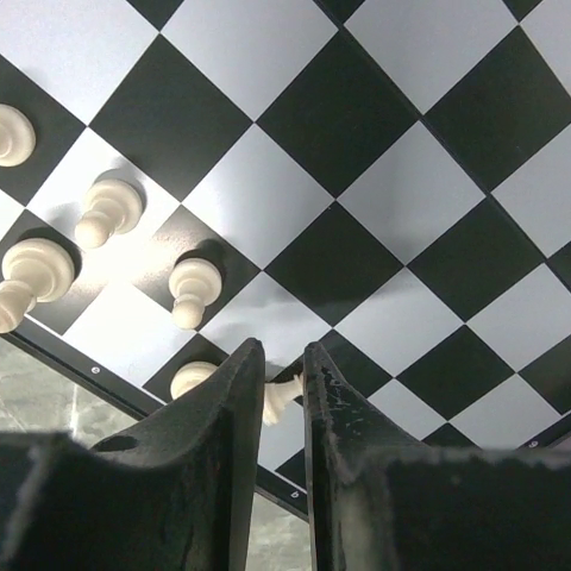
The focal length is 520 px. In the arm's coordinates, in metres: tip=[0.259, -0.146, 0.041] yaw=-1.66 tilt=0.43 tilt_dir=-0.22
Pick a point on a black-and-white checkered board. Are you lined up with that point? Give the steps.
Black-and-white checkered board: pixel (493, 184)
Where the gripper would land: (282, 314)
Offset right in the picture ≈ 0.061 m
Offset up in the picture ≈ 0.044 m
Picture right, in the arm's axes = (cos(yaw), sin(yaw)) = (cos(-1.66), sin(-1.66)) = (-0.089, -0.996)
Picture up, in the arm's axes = (-sin(yaw), cos(yaw)) = (0.996, -0.089)
Move = offset right · picture right + offset up · picture up = 0.061 · (-0.089, -0.996) + 0.044 · (0.996, -0.089) = (0.038, -0.065) m
New position = tip + move = (0.259, -0.146) + (0.038, -0.065) = (0.297, -0.211) m
Distance to move = √(0.038² + (-0.065)²) = 0.075 m
Lined up (within 0.02 m)? 0.075 ≥ 0.02, so no
